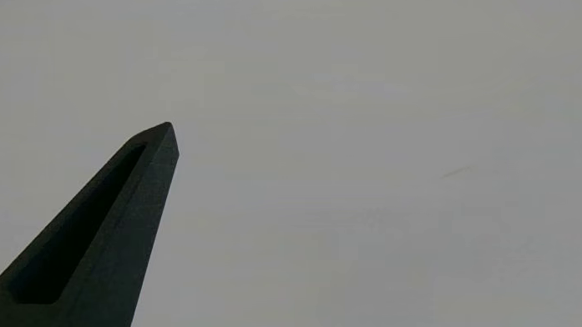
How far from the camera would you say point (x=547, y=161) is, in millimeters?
295 mm
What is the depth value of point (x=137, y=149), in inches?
4.7 in
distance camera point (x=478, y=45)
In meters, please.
0.385 m
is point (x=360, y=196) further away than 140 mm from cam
yep
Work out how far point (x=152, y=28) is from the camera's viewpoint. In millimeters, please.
451 mm
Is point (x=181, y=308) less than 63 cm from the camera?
yep
